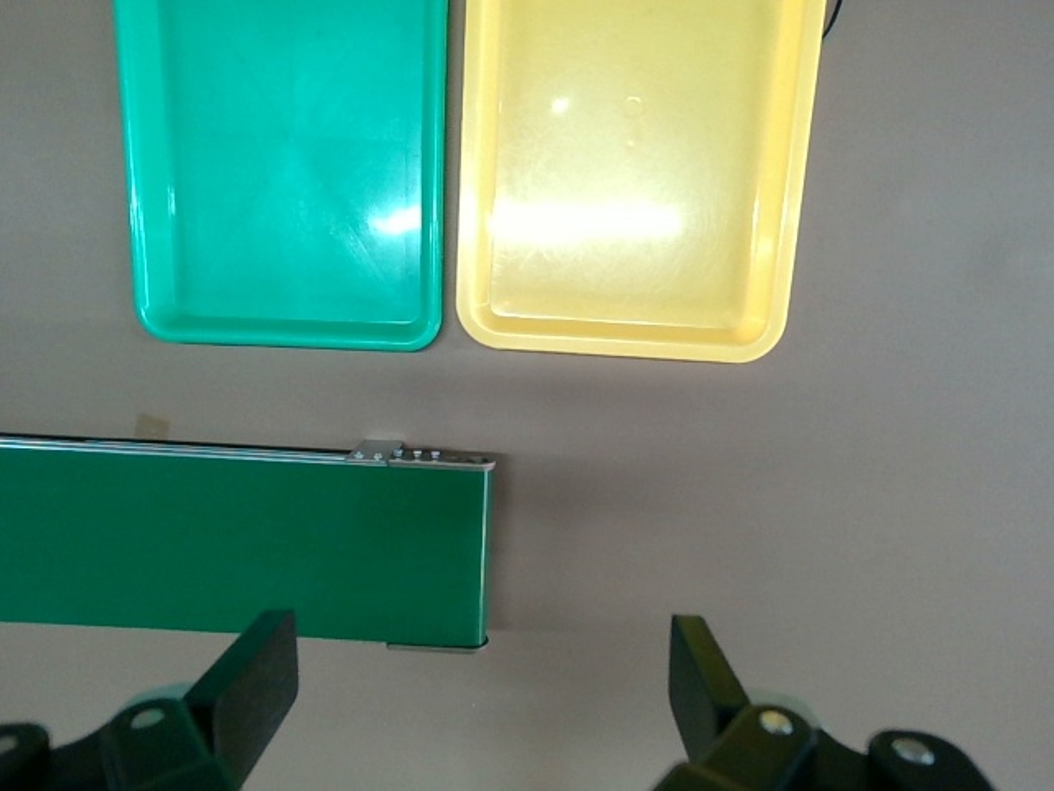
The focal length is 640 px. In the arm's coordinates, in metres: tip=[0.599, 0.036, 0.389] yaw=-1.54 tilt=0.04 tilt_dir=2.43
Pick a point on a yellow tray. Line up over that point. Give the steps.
Yellow tray: pixel (634, 139)
Where the gripper would land: (525, 402)
Error right in the picture ≈ 0.091 m
Error up in the picture ≈ 0.213 m
Picture right, in the arm's axes = (cos(yaw), sin(yaw)) = (cos(-1.54), sin(-1.54)) = (0.031, -1.000)
Picture up, in the arm's axes = (-sin(yaw), cos(yaw)) = (1.000, 0.031)
Move = error right × picture right + error up × picture up = 0.091 × (0.031, -1.000) + 0.213 × (1.000, 0.031) = (0.216, -0.084) m
Target = tip + move = (0.599, 0.036) + (0.216, -0.084) = (0.815, -0.048) m
Length of the move = √(0.216² + (-0.084)²) = 0.232 m
Lined up before the move (within 0.02 m)? 0.232 ≥ 0.02, so no
